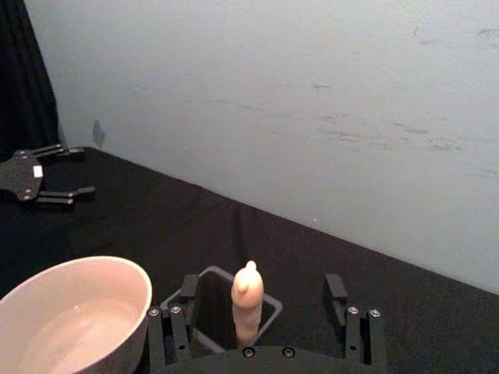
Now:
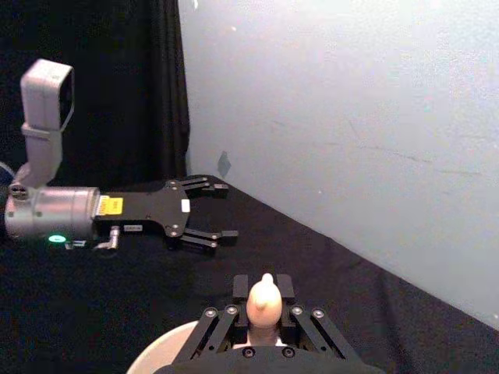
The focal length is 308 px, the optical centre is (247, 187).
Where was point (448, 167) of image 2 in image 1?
[272, 111]
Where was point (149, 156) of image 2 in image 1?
[11, 134]
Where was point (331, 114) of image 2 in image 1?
[183, 74]
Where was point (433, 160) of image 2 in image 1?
[261, 107]
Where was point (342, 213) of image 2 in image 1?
[206, 164]
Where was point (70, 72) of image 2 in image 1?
out of view
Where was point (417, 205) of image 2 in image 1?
[257, 146]
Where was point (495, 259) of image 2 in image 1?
[309, 179]
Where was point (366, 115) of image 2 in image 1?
[210, 73]
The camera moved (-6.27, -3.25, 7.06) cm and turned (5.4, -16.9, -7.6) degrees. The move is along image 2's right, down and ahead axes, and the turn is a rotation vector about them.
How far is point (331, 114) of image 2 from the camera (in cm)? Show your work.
Same point in image 1: (183, 74)
Lens distortion: small
With the camera's turn undone = (183, 74) rotated by (-5.4, 16.9, 7.6) degrees = (288, 106)
Disparity in x = 288 - 331 = -43 px
Pixels from centre = 288 - 247 = 41 px
Depth = (focal length × move right - pixels from centre × move ahead) / disparity = (308 × (-6.27) - 41 × 7.06) / (-43) = (-1931.16 - 289.46) / (-43) = -2220.62 / (-43) = 51.6 cm
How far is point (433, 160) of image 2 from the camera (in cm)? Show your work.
Same point in image 1: (261, 107)
Lens distortion: small
With the camera's turn undone = (261, 107) rotated by (-5.4, 16.9, 7.6) degrees = (364, 142)
Disparity in x = 364 - 433 = -69 px
Pixels from centre = 364 - 247 = 117 px
Depth = (focal length × move right - pixels from centre × move ahead) / disparity = (308 × (-6.27) - 117 × 7.06) / (-69) = (-1931.16 - 826.02) / (-69) = -2757.18 / (-69) = 40.0 cm
